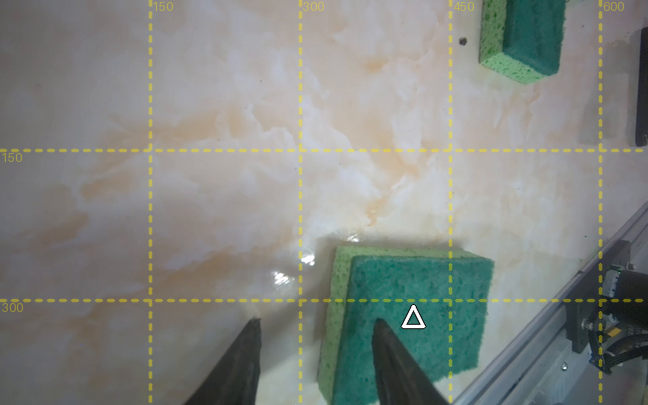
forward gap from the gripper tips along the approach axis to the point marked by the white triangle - 23 mm
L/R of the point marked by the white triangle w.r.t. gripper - Right
